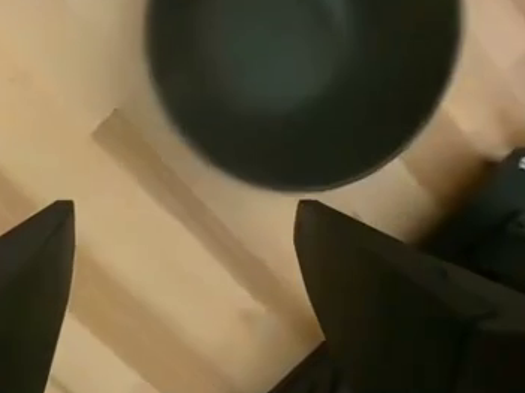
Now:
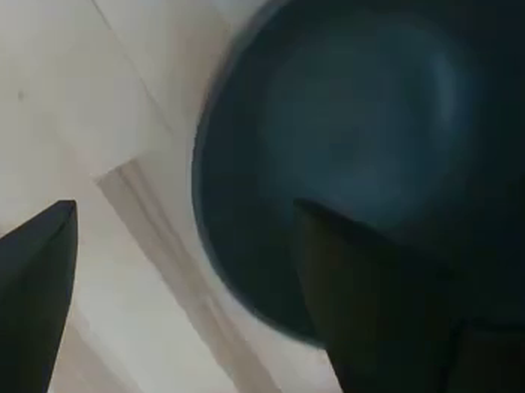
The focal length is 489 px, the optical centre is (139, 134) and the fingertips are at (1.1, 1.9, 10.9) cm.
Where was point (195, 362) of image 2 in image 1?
[212, 280]
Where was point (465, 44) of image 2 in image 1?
out of view
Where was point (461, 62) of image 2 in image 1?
out of view
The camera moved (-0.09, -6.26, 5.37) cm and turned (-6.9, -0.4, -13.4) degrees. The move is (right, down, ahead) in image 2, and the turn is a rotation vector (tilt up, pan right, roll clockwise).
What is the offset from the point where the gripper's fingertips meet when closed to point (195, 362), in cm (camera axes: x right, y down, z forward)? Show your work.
Match in image 1: (212, 280)
Lens distortion: small
Corrected for the turn = (212, 280) rotated by (6.9, 0.4, 13.4) degrees = (185, 231)
Parallax in y = 231 - 362 = -131 px
Pixels from centre = 231 - 134 = 97 px
Depth = (focal length · move down - pixels from centre · move ahead) / parallax = (489 · (-6.26) - 97 · 5.37) / (-131) = (-3061.14 - 520.89) / (-131) = -3582.03 / (-131) = 27.3 cm
Right of the camera = (x - centre x) · depth / focal length = (195 - 139) · 27.3 / 489 = 3.1 cm
Down from the camera = (y - centre y) · depth / focal length = (362 - 134) · 27.3 / 489 = 12.7 cm
Offset = (right, down, depth) - fingertips = (3.1, 12.7, 27.3) - (1.1, 1.9, 10.9) = (2.0, 10.8, 16.4) cm
Between the fingers? no
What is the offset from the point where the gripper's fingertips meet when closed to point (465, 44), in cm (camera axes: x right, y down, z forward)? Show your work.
Match in image 1: out of view, so can't triangulate
Depth by eye ≈ 19.8 cm
Right of the camera ≈ 13.4 cm
Down from the camera ≈ -3.7 cm
Offset = (right, down, depth) - fingertips = (13.4, -3.7, 19.8) - (1.1, 1.9, 10.9) = (12.3, -5.6, 8.9) cm
Between the fingers? no
